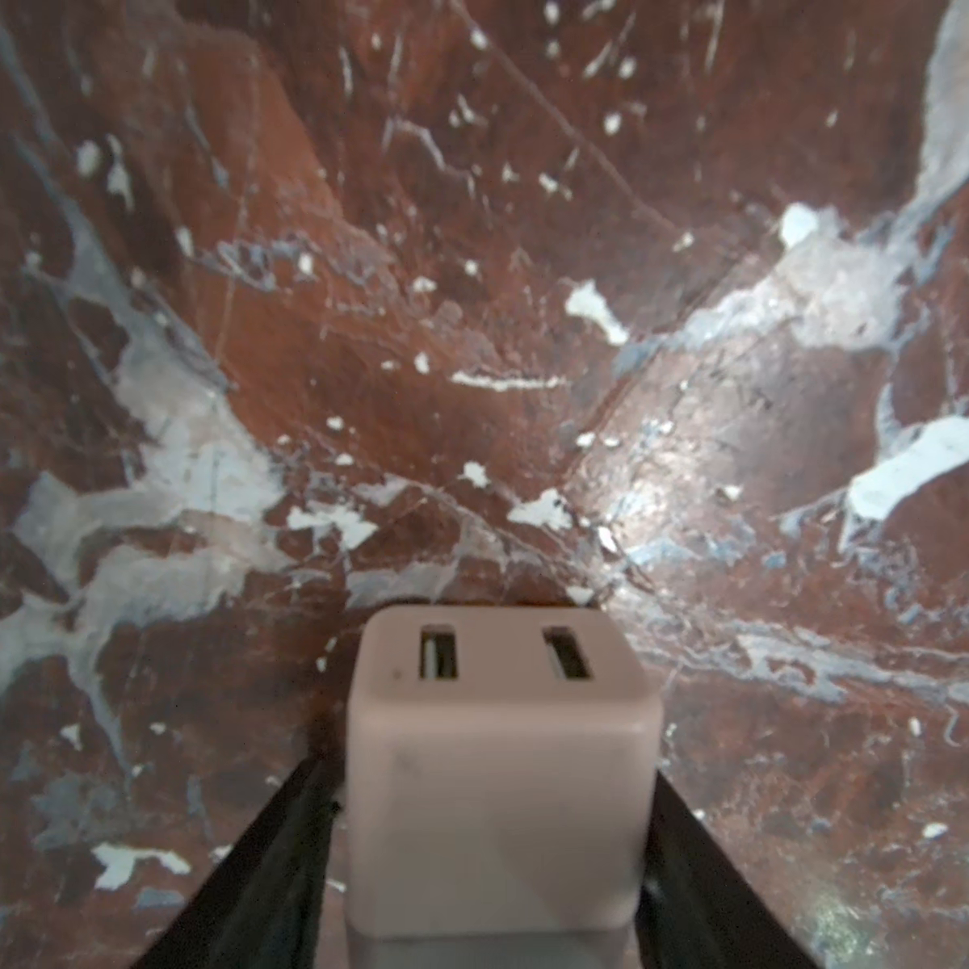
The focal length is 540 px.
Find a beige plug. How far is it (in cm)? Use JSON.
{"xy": [505, 711], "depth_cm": 6.7}
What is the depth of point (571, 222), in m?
0.072
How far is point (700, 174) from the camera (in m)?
0.071
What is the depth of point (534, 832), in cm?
6.9
